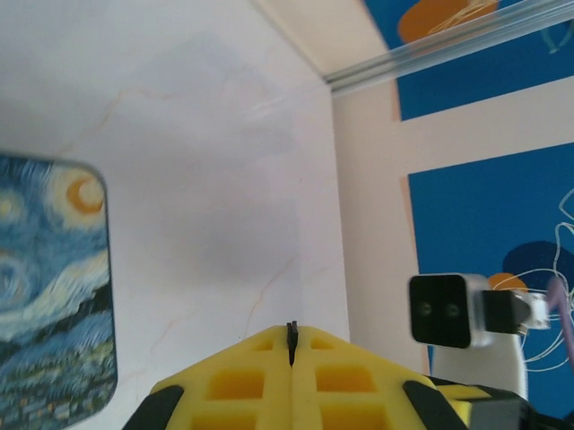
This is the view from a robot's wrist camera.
Question: closer one? the spot at pixel (516, 329) / the spot at pixel (552, 408)
Answer: The spot at pixel (516, 329).

Question: So how far away from us is the spot at pixel (333, 127) in this picture? Roughly is fine.
Answer: The spot at pixel (333, 127) sits about 72 cm away.

Question: Distance, the spot at pixel (516, 329) to the spot at pixel (552, 408)? Roughly is fine.
Answer: Close to 49 cm.

Question: From the camera, how far is the spot at pixel (158, 240)? Roughly is fine.
Answer: Somewhere near 31 cm.

Question: From this vantage point, how far off is the spot at pixel (204, 41)? Roughly is fine.
Answer: Looks like 41 cm.

Question: Depth comparison between the spot at pixel (362, 84) and the spot at pixel (339, 356): which is farther?
Answer: The spot at pixel (362, 84) is further.

Question: How much distance lies between the spot at pixel (158, 240) and the spot at pixel (339, 356), point to point? Roughly is fine.
Answer: I get 27 cm.

